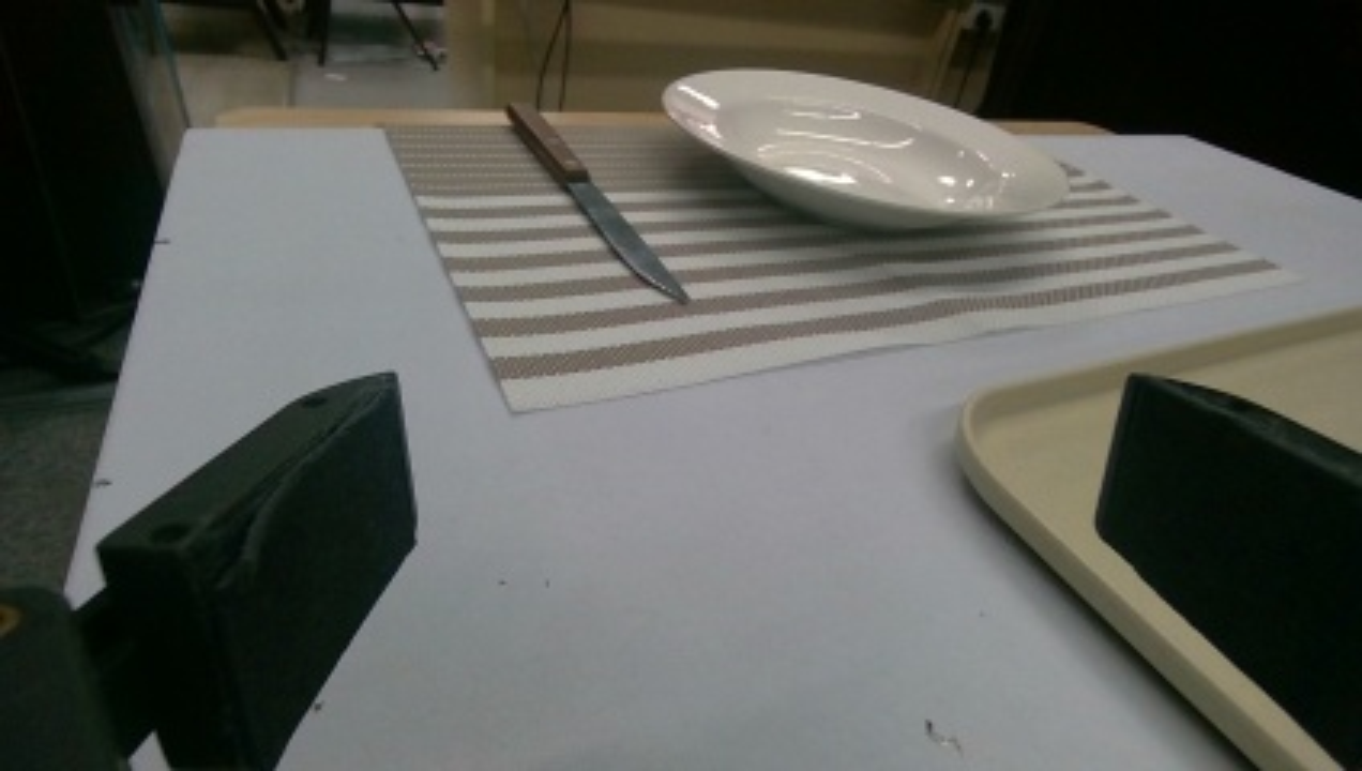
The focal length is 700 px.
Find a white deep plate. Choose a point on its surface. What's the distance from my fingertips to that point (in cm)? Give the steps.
Where the fingertips would meet: pixel (743, 398), depth ~ 11.2 cm
White deep plate: pixel (859, 146), depth ~ 42.4 cm
Ahead = object depth - fingertip depth = 42.4 - 11.2 = 31.2 cm
Right of the fingertips ~ 9.9 cm
Down from the fingertips ~ -14.8 cm
Straight-line distance = sqrt(ahead**2 + right**2 + down**2) = sqrt(31.2**2 + 9.9**2 + (-14.8)**2) = 35.9 cm
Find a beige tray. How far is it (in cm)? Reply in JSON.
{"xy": [1064, 467], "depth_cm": 21.4}
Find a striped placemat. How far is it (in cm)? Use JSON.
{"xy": [836, 297], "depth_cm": 28.5}
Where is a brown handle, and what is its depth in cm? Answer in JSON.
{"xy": [550, 149], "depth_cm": 35.2}
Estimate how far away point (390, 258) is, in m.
0.259
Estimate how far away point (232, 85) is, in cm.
222.1
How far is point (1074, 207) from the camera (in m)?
0.433
